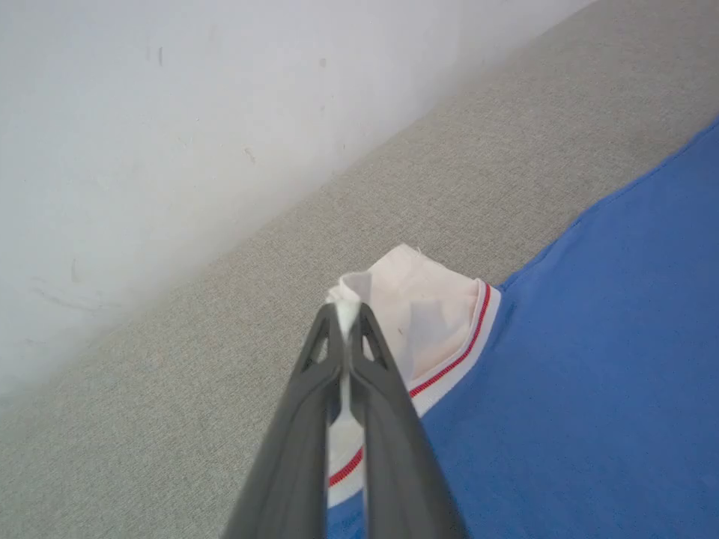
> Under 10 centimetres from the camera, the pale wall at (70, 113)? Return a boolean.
False
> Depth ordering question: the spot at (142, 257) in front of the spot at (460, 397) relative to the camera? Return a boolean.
False
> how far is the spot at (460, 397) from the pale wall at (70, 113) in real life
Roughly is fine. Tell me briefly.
Best guess: 39 centimetres.
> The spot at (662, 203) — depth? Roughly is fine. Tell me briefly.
Around 25 centimetres.
